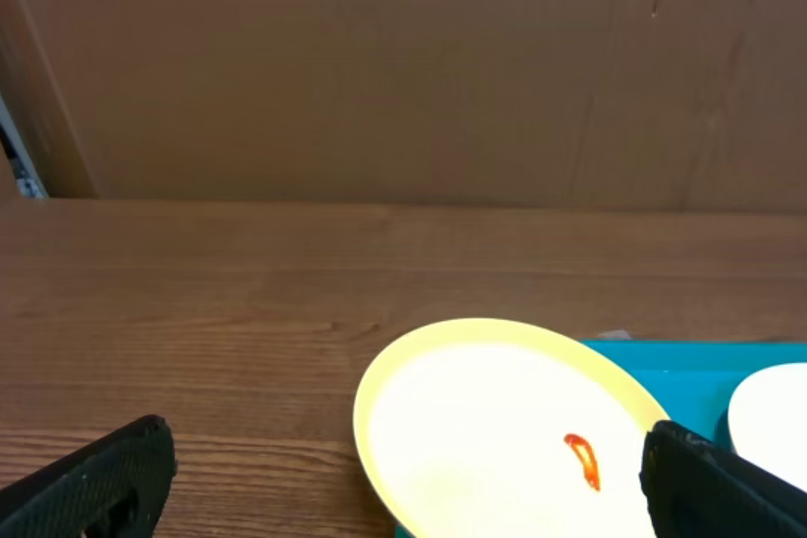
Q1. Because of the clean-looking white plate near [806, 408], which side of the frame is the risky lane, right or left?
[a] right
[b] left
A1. a

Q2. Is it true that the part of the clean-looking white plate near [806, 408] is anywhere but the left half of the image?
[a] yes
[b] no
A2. a

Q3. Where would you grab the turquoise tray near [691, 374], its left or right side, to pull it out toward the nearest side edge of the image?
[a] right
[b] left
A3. a

